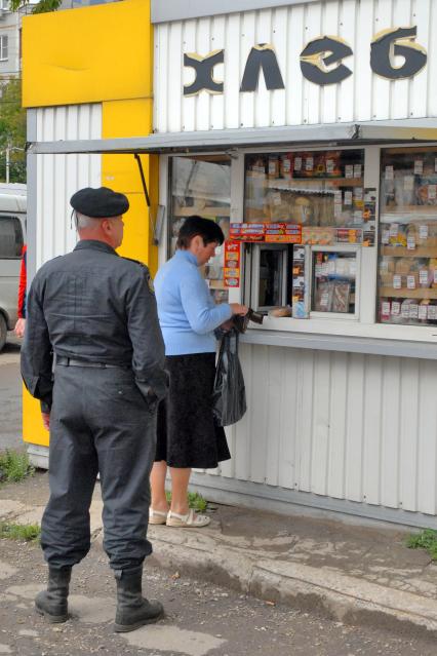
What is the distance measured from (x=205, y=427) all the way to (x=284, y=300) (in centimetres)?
116

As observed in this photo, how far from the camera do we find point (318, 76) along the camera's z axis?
5.80m

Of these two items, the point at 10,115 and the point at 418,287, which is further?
the point at 10,115

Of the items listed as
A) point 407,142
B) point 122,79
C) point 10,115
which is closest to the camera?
point 407,142

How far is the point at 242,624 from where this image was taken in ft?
15.6

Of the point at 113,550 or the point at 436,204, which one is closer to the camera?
the point at 113,550

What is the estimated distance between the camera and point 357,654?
4414mm

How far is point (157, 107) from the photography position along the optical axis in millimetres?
6551

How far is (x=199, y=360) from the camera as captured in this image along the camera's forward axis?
5.80 m

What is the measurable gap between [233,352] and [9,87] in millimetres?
35559

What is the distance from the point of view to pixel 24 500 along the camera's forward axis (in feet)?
22.1

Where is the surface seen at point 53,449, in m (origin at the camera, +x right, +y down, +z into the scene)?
(-0.80, 0.58, 4.73)

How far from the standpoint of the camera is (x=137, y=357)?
4.47 meters

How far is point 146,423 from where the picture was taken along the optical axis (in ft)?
15.2

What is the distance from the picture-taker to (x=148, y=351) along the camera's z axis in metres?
4.45

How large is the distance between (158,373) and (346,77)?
2.29 meters

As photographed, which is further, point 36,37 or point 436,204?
point 36,37

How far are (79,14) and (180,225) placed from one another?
163cm

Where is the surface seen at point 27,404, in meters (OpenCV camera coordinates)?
(-1.44, 0.58, 7.37)

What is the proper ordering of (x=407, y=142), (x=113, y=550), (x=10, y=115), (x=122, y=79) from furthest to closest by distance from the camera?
(x=10, y=115)
(x=122, y=79)
(x=407, y=142)
(x=113, y=550)

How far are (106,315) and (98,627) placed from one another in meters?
1.52

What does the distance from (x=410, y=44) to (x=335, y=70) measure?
48cm

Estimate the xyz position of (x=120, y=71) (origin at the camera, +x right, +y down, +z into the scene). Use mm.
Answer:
(-664, -1739, 6637)
